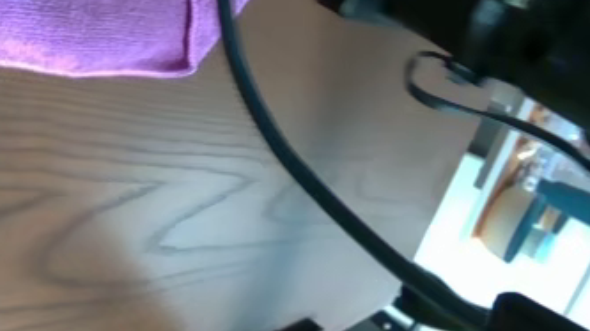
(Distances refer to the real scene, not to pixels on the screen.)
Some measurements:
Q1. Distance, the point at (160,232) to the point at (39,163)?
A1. About 132 mm.

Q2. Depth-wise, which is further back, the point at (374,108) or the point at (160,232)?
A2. The point at (374,108).

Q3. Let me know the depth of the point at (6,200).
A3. About 273 mm.

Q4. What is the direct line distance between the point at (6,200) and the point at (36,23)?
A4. About 93 mm.

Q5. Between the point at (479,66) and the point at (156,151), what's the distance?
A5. About 209 mm.

